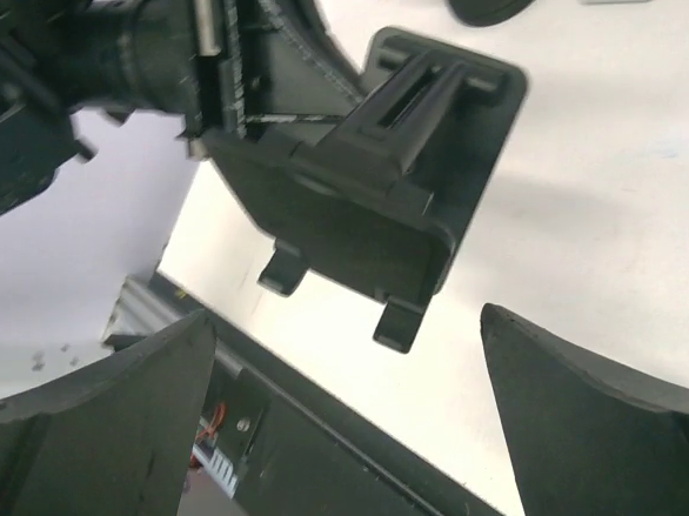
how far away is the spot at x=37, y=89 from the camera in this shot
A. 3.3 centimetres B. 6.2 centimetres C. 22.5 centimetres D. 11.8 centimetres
C.
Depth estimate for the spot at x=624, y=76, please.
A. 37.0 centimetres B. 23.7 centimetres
A.
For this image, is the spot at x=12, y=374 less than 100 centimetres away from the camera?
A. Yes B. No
A.
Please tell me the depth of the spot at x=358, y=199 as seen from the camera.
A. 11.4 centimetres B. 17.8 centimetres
A.
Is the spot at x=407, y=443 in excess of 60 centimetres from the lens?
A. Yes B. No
B.
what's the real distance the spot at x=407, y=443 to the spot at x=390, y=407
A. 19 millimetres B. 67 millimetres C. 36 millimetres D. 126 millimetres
C.
